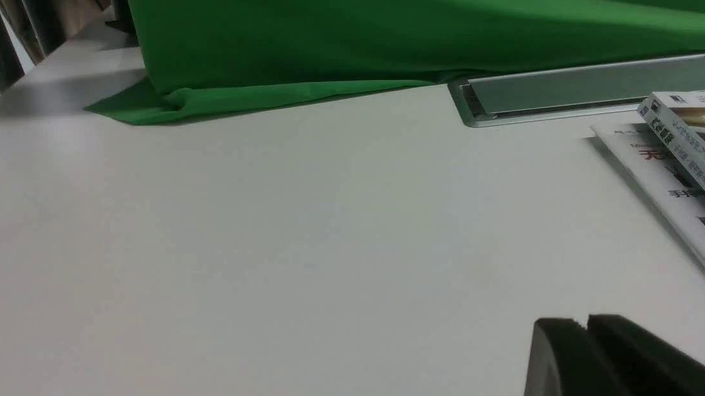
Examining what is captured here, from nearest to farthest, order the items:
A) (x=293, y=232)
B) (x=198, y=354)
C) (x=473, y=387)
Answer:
(x=473, y=387), (x=198, y=354), (x=293, y=232)

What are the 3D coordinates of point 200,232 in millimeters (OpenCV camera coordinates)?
(-120, 27, 458)

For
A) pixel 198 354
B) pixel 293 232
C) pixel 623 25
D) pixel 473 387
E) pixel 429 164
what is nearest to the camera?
pixel 473 387

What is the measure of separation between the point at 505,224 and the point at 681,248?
0.11 metres

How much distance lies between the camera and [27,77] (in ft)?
2.77

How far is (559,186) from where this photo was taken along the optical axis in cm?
44.9

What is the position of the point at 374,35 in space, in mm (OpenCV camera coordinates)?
(23, -170, 609)

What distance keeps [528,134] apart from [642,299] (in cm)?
21.8

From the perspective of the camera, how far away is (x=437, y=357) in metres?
0.32

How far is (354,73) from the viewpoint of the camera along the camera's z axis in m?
0.64

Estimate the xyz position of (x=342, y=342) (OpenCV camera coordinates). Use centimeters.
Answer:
(-0.6, 8.6, 34.0)

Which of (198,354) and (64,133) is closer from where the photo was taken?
(198,354)

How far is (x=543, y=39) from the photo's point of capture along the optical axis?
1.997 ft

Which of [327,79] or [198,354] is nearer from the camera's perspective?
[198,354]

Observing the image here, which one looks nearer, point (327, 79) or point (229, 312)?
point (229, 312)

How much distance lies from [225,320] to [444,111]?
12.77 inches

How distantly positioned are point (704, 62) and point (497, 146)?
26.8 centimetres

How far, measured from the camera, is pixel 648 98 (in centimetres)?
46.6

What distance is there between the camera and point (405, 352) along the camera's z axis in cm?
32.9

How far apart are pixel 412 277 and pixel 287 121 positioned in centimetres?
29.0

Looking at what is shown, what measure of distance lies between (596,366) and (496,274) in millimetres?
284

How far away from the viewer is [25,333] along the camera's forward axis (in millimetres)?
382

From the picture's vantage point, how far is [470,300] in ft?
1.17
